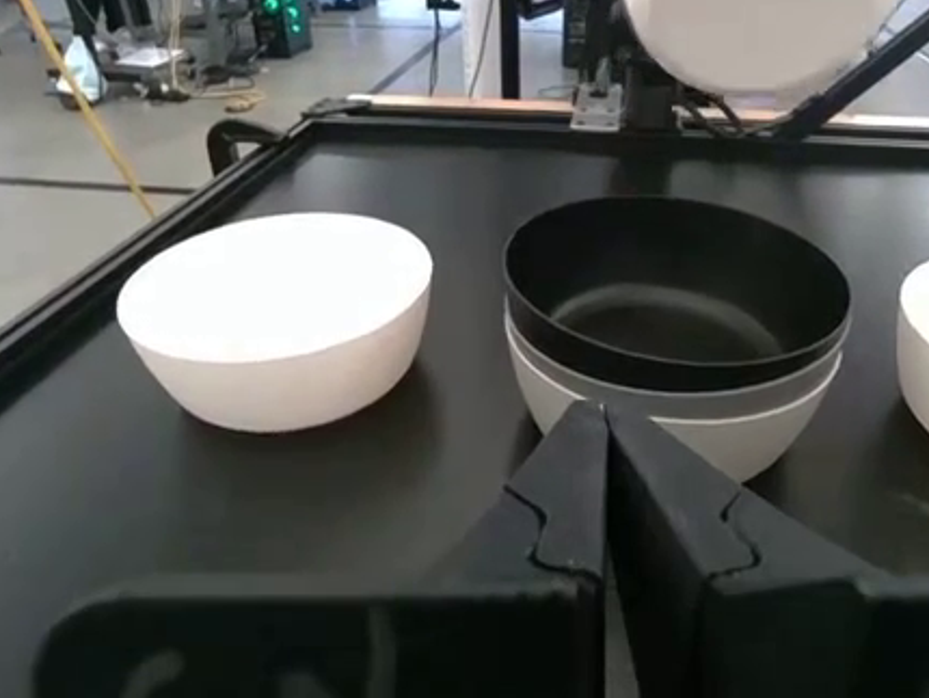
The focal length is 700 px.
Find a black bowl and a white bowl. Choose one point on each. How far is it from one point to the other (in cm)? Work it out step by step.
Black bowl: pixel (679, 299), depth: about 39.9 cm
White bowl: pixel (271, 312), depth: about 43.1 cm
Gap across the image: about 24.6 cm
Depth gap = 43.1 - 39.9 = 3.2 cm
Distance = sqrt(gap across the image^2 + depth gap^2) = sqrt(24.6^2 + 3.2^2) = 24.8 cm
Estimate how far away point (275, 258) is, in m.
0.435
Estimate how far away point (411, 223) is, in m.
0.570
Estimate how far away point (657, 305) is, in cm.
39.9
